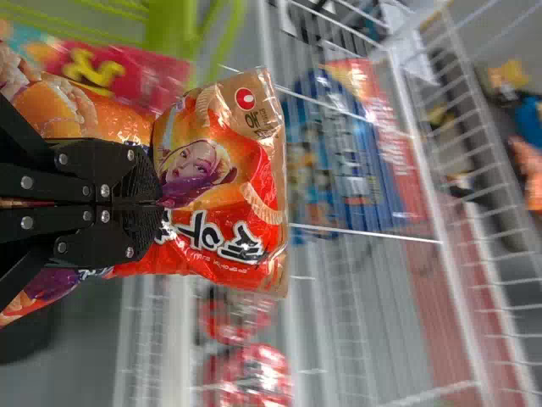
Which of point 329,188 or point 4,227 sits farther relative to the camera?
point 329,188

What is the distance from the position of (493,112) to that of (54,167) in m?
1.50

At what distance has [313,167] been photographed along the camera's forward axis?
0.49m

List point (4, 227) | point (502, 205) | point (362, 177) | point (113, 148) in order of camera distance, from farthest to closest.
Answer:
point (502, 205) → point (362, 177) → point (113, 148) → point (4, 227)

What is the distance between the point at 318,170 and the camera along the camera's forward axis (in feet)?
1.60

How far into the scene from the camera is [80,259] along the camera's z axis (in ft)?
0.39

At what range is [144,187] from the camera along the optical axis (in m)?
0.16

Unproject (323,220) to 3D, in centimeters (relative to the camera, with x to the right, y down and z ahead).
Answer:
(7.0, 2.8, 47.9)

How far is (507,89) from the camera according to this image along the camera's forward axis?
1328mm

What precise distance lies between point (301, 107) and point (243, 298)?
35.8cm

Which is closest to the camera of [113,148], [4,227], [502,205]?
[4,227]

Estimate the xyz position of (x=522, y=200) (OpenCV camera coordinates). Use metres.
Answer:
(0.819, -0.003, 1.095)

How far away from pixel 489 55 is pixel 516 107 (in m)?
0.32

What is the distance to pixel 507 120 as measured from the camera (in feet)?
4.25

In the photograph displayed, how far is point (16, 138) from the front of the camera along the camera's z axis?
96 millimetres

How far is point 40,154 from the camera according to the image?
4.10 inches

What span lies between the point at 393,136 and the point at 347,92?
93 mm

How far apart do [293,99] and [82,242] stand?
464 mm

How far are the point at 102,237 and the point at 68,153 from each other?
0.119ft

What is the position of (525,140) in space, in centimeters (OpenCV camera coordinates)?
(99.0, -24.2, 130.5)

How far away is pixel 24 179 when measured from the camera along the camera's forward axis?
3.73 inches

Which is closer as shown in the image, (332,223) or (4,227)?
(4,227)
